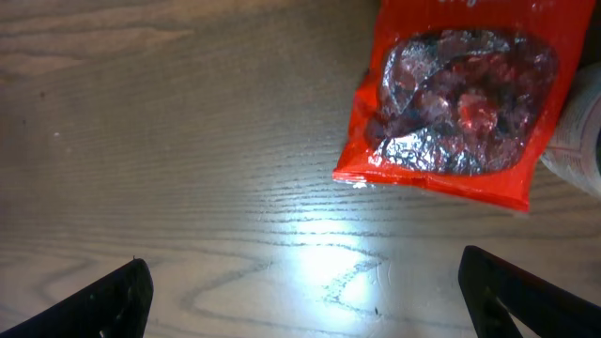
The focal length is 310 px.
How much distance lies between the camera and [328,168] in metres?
0.211

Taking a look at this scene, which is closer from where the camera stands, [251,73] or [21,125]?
[251,73]

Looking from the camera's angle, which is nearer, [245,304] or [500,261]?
[500,261]

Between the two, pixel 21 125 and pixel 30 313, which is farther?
pixel 30 313

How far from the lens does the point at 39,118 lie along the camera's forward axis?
0.890 feet

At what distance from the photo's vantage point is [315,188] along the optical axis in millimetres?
217

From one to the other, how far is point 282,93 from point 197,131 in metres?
0.074

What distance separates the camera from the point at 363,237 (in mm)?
217

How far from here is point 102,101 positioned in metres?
0.249

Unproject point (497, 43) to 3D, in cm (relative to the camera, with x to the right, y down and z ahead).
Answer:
(9.1, -5.6, 13.7)

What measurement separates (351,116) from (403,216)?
78 millimetres

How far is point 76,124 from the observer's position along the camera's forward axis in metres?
0.262

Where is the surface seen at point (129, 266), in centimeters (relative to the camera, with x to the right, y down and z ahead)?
(-4.8, 2.8, 8.6)

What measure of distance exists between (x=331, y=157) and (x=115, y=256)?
23.2cm

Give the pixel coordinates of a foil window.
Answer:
(460, 104)

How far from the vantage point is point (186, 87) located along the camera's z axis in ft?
0.738

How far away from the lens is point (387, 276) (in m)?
0.220

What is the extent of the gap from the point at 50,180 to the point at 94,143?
74 millimetres
